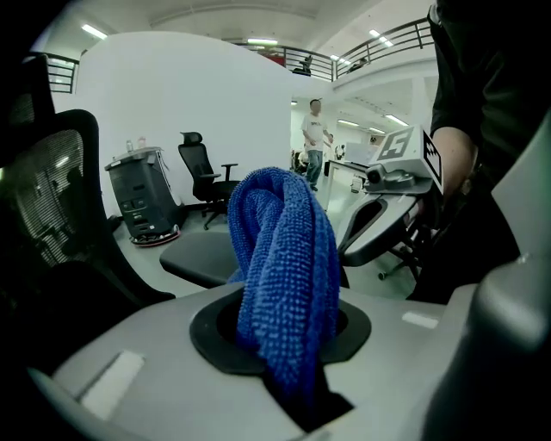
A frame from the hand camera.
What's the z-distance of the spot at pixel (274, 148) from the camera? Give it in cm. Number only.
173

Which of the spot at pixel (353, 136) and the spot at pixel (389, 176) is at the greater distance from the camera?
spot at pixel (353, 136)

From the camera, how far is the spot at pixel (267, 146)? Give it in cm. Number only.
169

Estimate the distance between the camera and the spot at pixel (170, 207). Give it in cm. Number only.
127

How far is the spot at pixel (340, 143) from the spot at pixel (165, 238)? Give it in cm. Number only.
631

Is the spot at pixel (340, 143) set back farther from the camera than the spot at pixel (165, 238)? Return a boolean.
true

